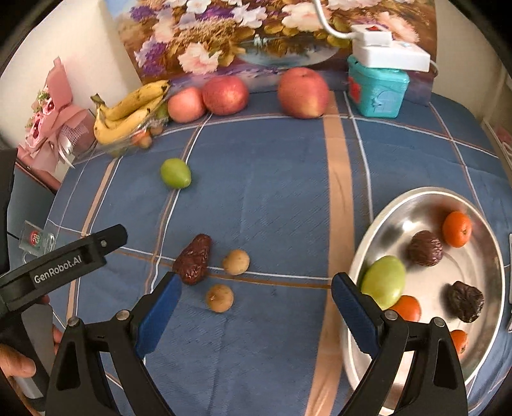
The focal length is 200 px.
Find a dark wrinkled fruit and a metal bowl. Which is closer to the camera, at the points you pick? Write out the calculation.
Dark wrinkled fruit: pixel (191, 265), depth ≈ 17.8 cm
Metal bowl: pixel (422, 208), depth ≈ 15.0 cm
Comparison: 15.0 < 17.8
Answer: metal bowl
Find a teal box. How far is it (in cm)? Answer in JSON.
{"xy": [377, 90], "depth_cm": 18.4}
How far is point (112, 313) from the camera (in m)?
0.202
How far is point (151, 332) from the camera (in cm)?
6.6
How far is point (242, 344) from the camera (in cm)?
16.1
